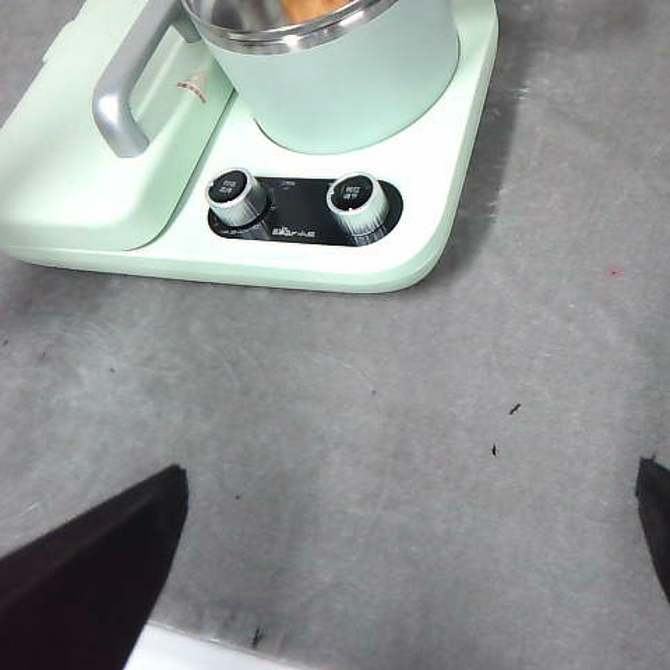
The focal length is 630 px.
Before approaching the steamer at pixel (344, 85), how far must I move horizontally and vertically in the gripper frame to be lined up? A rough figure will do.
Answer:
Left 40 mm, up 73 mm
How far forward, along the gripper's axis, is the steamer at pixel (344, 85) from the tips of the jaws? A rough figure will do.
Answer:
291 mm
